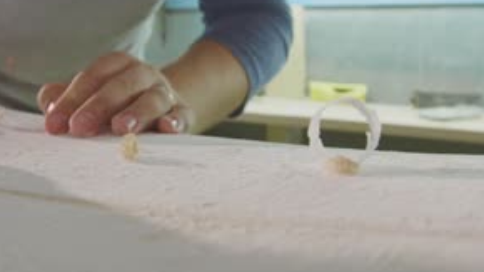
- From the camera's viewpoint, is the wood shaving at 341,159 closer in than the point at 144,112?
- Yep.
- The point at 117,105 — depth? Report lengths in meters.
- 0.658 m, roughly.
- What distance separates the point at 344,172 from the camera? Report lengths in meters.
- I'd say 0.510 m.
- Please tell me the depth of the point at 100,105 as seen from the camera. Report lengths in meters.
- Estimated at 0.646 m.
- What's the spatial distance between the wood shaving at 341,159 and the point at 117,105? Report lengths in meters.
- Best guess: 0.207 m.
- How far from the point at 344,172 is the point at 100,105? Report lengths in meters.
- It comes to 0.214 m.
